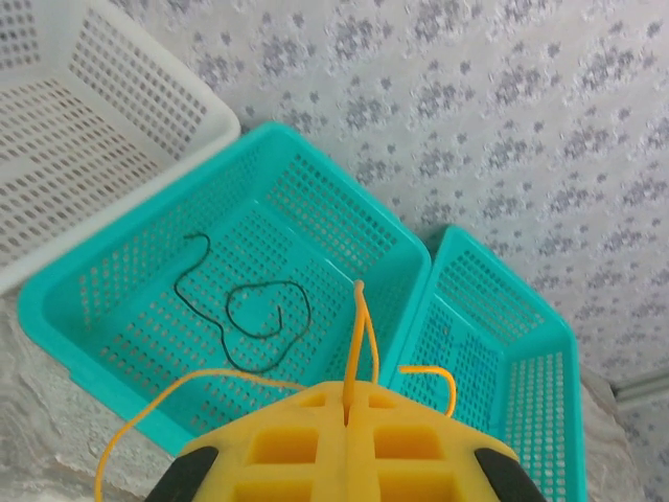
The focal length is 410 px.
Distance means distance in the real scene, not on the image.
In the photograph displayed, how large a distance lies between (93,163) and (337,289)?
1.037ft

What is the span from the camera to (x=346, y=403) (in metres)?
0.08

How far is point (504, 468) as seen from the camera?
0.06 m

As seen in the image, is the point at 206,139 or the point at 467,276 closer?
the point at 206,139

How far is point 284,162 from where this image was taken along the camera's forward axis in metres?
0.51

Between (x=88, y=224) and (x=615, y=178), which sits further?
(x=615, y=178)

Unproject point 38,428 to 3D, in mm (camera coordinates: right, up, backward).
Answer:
(-227, -133, -305)

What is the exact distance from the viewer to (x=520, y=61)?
42.8 centimetres

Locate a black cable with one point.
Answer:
(280, 322)

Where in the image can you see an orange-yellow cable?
(362, 324)

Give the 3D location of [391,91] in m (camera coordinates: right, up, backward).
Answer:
(0.060, 0.185, -0.472)

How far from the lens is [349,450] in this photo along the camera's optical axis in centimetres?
6.3

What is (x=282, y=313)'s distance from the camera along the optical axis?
18.63 inches

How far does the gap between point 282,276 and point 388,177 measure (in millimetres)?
197

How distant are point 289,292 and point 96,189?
0.23 meters

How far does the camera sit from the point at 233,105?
51.5 cm

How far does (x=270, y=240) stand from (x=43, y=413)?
288mm

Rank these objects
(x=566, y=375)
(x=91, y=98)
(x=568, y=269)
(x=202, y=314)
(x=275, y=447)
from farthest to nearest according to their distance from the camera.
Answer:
(x=568, y=269) → (x=566, y=375) → (x=91, y=98) → (x=202, y=314) → (x=275, y=447)

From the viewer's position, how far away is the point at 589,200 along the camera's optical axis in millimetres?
536
